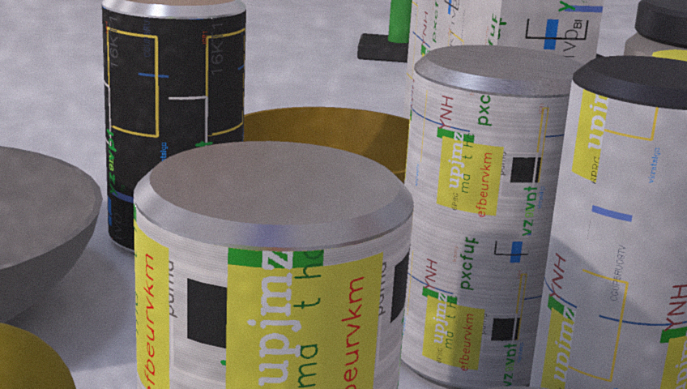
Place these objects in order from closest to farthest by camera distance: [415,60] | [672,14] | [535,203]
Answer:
1. [535,203]
2. [672,14]
3. [415,60]

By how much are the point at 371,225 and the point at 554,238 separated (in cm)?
9.9

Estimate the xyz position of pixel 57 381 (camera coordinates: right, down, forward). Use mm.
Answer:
(-83, 54, 285)

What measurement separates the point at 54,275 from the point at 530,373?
0.18 m

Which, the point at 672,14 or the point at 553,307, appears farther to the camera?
the point at 672,14

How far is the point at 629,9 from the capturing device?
4.254 ft

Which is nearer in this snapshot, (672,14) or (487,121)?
(487,121)

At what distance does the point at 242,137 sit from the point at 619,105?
0.765 ft

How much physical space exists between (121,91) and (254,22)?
24.86 inches

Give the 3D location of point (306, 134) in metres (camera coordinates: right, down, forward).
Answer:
(-0.023, -0.037, 0.616)

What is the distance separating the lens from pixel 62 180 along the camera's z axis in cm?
45.1

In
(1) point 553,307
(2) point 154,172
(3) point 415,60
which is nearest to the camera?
(2) point 154,172

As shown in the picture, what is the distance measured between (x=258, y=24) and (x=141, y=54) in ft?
2.06

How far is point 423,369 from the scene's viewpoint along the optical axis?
0.38 meters

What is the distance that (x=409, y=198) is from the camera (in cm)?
26.1

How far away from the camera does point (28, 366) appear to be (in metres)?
0.28

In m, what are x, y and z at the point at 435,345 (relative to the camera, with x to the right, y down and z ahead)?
(0.034, 0.057, 0.370)

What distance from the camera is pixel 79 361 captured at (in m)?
0.38

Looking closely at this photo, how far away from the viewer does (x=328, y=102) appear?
765 millimetres

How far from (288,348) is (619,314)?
0.12 m

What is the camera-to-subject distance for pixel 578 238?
305 mm

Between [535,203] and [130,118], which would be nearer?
[535,203]

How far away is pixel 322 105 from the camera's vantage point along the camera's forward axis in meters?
0.76
